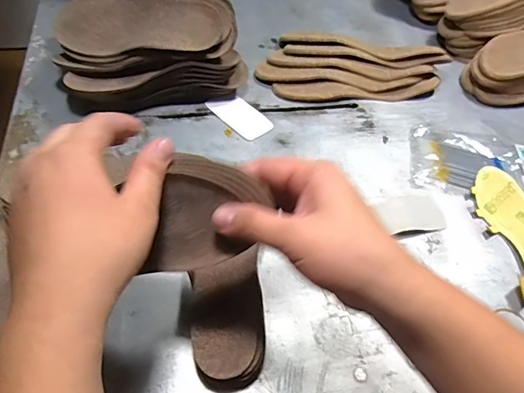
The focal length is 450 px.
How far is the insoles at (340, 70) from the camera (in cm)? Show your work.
Edge pixels: (265, 61), (449, 61)
Real size: about 28.4 cm
Apparent size = 449 - 265 = 184 px
Distance = focal length * real size / apparent size = 450 * 28.4 / 184 = 69.5 cm
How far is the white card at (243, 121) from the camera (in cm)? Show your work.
Edge pixels: (207, 102), (254, 139)
Real size: about 8.7 cm
Apparent size = sqrt((254 - 207)^2 + (139 - 102)^2) = 60 px
Distance = focal length * real size / apparent size = 450 * 8.7 / 60 = 65.2 cm
